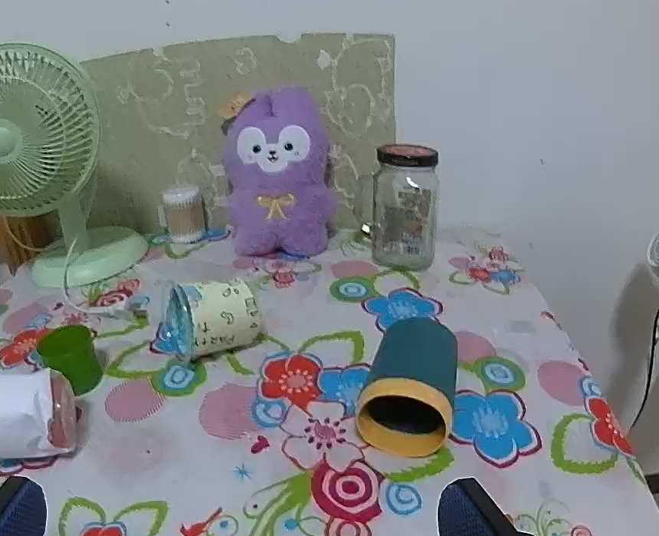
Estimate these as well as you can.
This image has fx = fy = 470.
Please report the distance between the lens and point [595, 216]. 696 millimetres
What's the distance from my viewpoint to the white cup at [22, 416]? 258 millimetres
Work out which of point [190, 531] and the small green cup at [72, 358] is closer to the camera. point [190, 531]
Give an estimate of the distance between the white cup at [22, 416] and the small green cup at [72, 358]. 91 millimetres
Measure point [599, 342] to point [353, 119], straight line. 600 millimetres
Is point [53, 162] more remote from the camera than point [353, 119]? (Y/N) N
